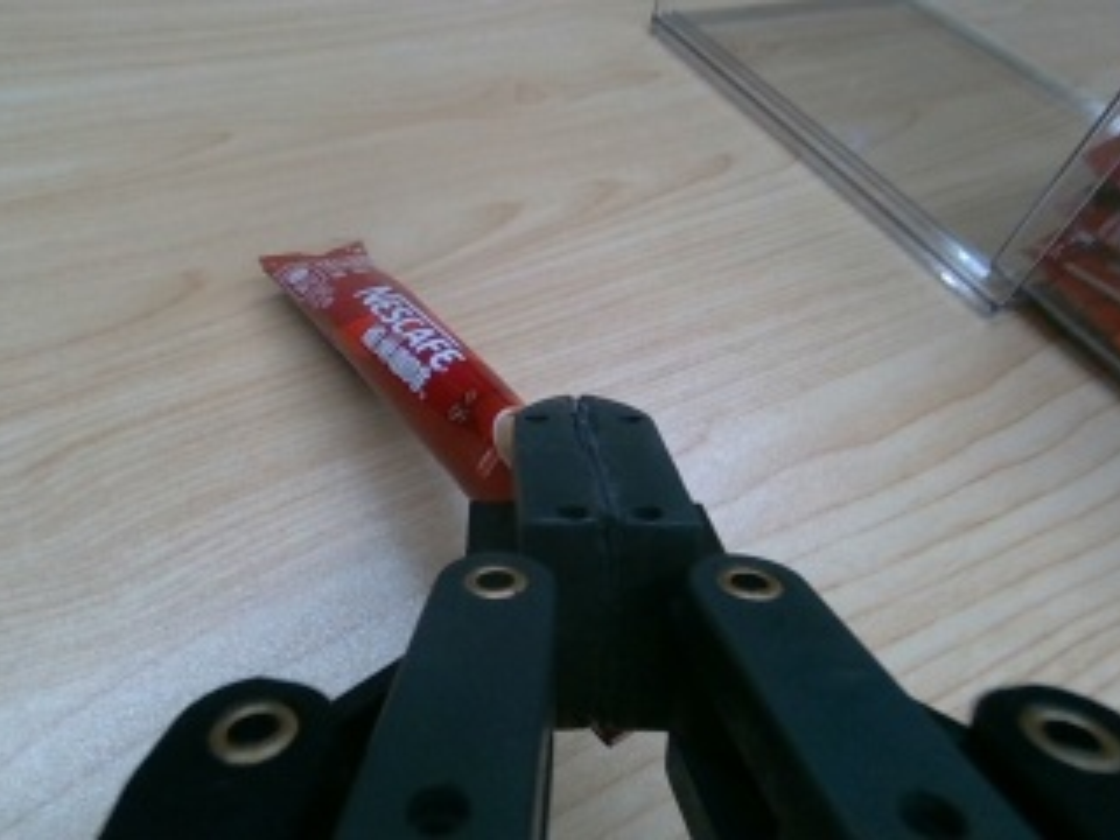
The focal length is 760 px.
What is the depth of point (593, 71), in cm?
28.4
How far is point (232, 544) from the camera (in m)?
0.146
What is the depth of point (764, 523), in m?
0.163
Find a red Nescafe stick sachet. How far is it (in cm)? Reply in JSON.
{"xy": [414, 362], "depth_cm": 14.2}
